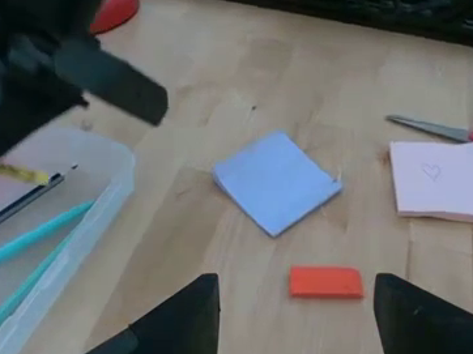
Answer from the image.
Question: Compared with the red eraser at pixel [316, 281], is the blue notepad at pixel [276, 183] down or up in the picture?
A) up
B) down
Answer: A

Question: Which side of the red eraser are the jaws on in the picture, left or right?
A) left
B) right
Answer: A

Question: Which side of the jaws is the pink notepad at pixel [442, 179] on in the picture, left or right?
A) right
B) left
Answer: A

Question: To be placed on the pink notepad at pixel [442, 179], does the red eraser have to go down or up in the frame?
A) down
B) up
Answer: B

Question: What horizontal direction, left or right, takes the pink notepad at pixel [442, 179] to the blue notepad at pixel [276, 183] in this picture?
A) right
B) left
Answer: B

